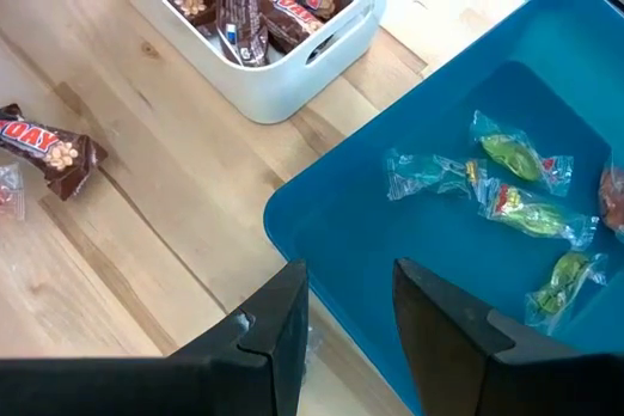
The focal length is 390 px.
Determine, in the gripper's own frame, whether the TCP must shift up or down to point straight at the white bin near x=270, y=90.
up
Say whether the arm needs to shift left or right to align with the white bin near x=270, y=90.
left
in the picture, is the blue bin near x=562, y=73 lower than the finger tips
No
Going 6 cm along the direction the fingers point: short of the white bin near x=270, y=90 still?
Yes
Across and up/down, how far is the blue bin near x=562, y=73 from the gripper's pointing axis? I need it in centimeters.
16.5 to the right; 5.2 up
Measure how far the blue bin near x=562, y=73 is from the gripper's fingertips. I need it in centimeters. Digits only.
27.1
